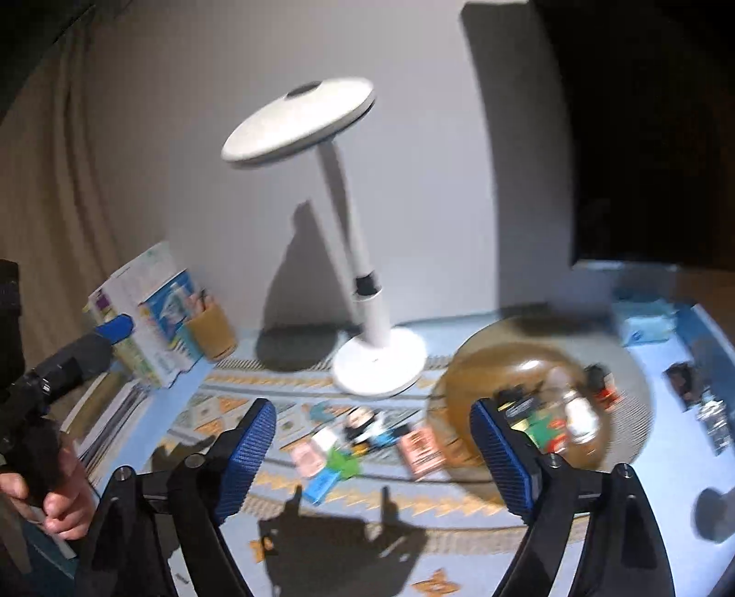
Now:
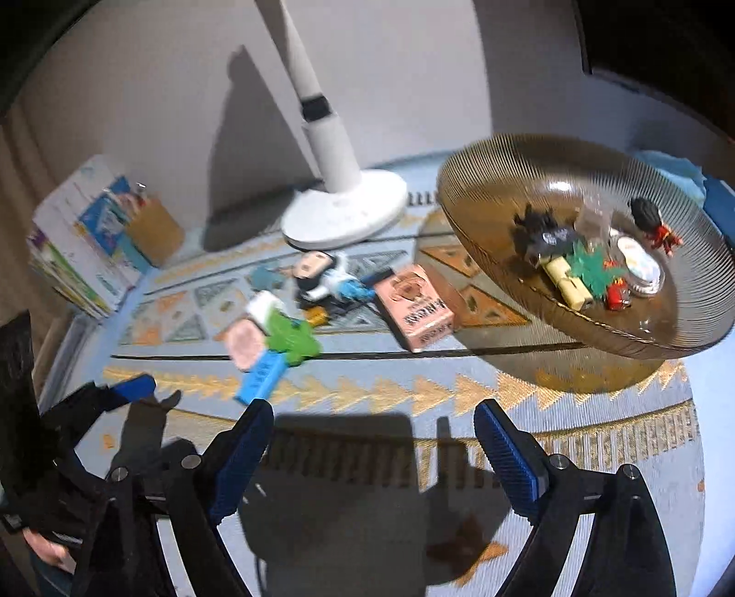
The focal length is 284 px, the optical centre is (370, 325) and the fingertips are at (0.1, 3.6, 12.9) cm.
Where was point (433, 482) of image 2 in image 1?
[420, 551]
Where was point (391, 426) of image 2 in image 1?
[399, 519]
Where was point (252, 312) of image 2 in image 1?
[317, 442]
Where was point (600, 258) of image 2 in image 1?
[549, 420]
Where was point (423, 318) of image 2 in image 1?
[426, 460]
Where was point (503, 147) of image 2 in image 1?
[498, 336]
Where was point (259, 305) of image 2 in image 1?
[322, 438]
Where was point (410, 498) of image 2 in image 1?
[406, 559]
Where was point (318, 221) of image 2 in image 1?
[360, 373]
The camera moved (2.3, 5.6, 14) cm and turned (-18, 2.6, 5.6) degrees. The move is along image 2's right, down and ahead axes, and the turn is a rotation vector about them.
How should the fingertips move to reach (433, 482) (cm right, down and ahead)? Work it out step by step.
Same point in image 1: (420, 551)
Lens distortion: too large to triangulate
Depth by eye ≈ 13.9 cm
Right of the camera ≈ 3.5 cm
Down from the camera ≈ 8.8 cm
From the fingertips = (right, down, depth) − fingertips = (3.5, 8.8, 13.9) − (0.1, 3.6, 12.9) = (3.4, 5.2, 1.0) cm
Is that point where the fingertips would close? no
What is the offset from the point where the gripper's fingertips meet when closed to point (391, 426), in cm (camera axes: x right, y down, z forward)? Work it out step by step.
Same point in image 1: (399, 519)
Lens distortion: too large to triangulate
Depth by eye ≈ 16.6 cm
Right of the camera ≈ 1.3 cm
Down from the camera ≈ 6.2 cm
From the fingertips = (right, down, depth) − fingertips = (1.3, 6.2, 16.6) − (0.1, 3.6, 12.9) = (1.2, 2.6, 3.7) cm
Is that point where the fingertips would close? no
